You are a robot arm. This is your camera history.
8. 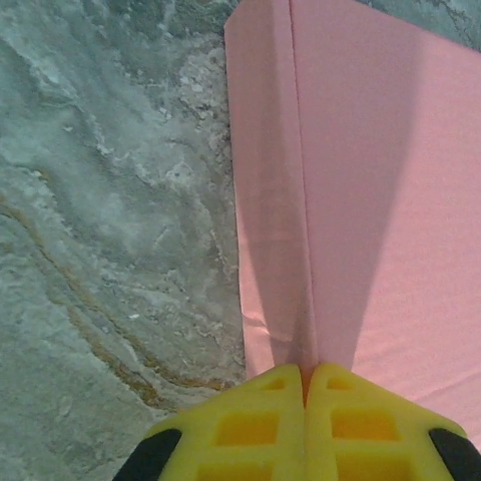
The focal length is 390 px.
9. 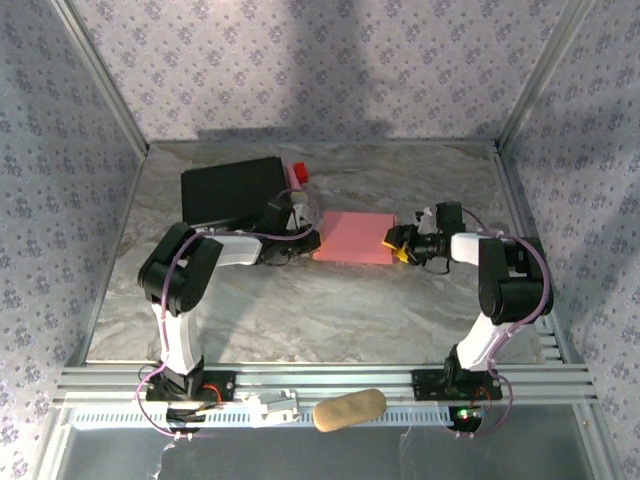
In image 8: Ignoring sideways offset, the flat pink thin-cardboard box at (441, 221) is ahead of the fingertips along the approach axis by 4.6 cm.
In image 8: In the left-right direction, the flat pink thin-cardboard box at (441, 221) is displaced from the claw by 4.4 cm to the right.
